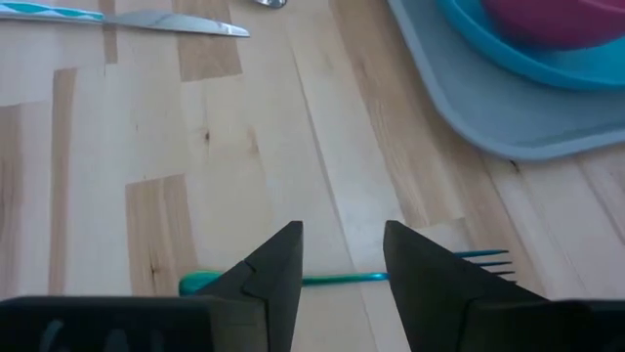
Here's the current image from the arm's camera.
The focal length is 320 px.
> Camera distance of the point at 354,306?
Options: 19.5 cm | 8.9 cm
19.5 cm
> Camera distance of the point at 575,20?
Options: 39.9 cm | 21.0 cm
21.0 cm
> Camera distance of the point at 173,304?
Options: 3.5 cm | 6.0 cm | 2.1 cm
3.5 cm
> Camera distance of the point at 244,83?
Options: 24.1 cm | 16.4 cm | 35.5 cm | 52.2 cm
24.1 cm
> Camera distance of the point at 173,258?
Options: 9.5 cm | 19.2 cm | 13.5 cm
19.2 cm
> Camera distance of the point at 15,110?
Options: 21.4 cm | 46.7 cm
21.4 cm
